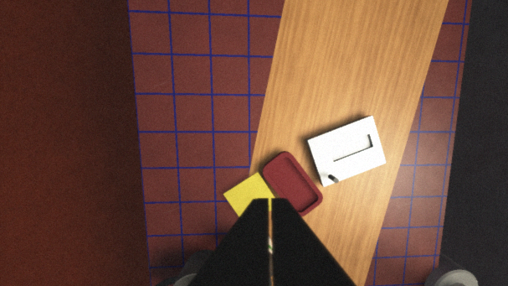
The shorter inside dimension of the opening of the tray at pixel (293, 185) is 41 millimetres.
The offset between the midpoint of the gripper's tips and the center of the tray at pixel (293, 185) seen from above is 85 millimetres.
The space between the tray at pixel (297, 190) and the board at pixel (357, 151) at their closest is 8 millimetres.
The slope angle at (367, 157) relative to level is 0°.
